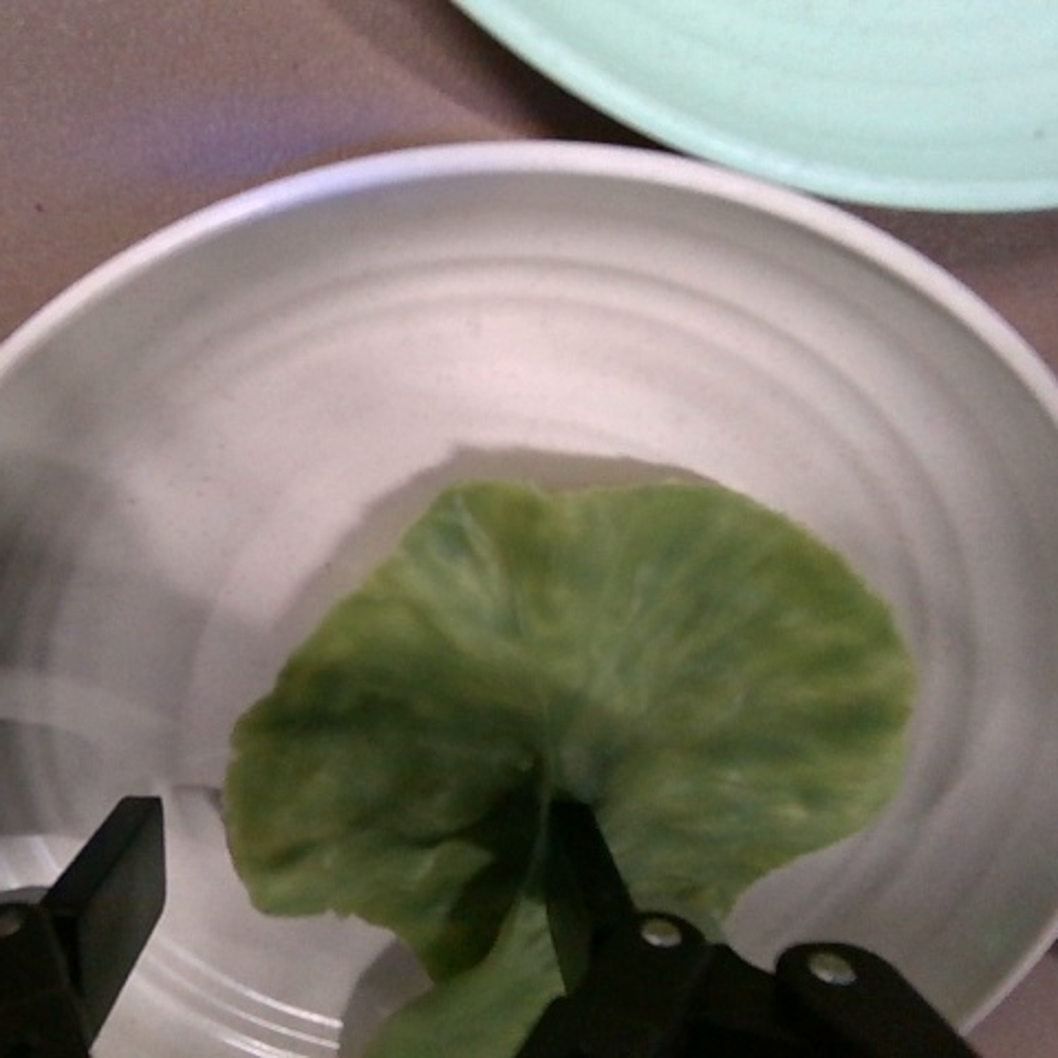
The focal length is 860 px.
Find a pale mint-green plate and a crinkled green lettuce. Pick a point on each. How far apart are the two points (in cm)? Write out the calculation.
Pale mint-green plate: at (922, 104), depth ≈ 10.6 cm
Crinkled green lettuce: at (653, 655), depth ≈ 13.6 cm
Difference in the image plane ≈ 7.7 cm
Depth difference = 13.6 - 10.6 = 3.0 cm
Distance = sqrt(difference in the image plane^2 + depth difference^2) = sqrt(7.7^2 + 3.0^2) = 8.3 cm
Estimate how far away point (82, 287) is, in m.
0.10
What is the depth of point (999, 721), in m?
0.14
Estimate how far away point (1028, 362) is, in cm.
10.7
